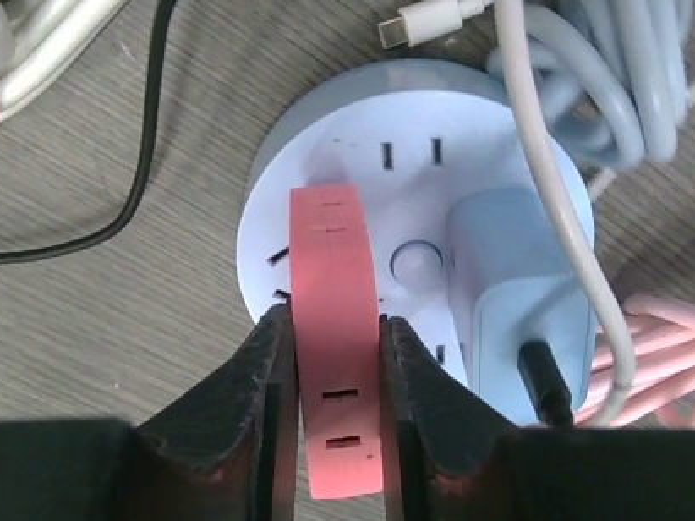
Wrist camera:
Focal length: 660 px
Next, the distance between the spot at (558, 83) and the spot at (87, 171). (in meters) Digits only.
0.135

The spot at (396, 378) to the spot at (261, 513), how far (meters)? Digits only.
0.038

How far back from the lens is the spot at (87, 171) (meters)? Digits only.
0.194

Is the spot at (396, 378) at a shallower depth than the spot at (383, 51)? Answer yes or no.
Yes

